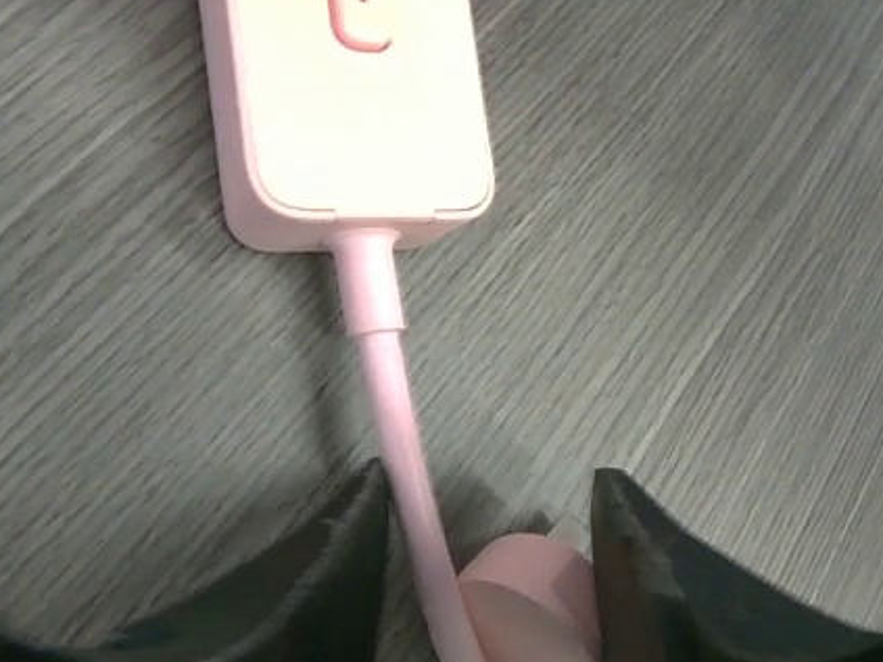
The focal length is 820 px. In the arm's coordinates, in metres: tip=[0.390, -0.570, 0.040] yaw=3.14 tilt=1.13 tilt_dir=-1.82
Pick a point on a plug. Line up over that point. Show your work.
Plug: pixel (341, 57)
Spot straight below the gripper: (455, 486)
Error right in the image ≈ -0.035 m
Error up in the image ≈ 0.067 m
Image right, in the arm's axes = (cos(yaw), sin(yaw)) = (cos(3.14), sin(3.14)) = (-1.000, 0.002)
Image up, in the arm's axes = (-sin(yaw), cos(yaw)) = (-0.002, -1.000)
Move = error right * image right + error up * image up = -0.035 * (-1.000, 0.002) + 0.067 * (-0.002, -1.000) = (0.035, -0.067) m
Target = tip + move = (0.390, -0.570) + (0.035, -0.067) = (0.425, -0.637) m
Length of the move = sqrt(0.035^2 + (-0.067)^2) = 0.076 m
Lined up before moving (within 0.02 m)? 0.076 >= 0.02, so no
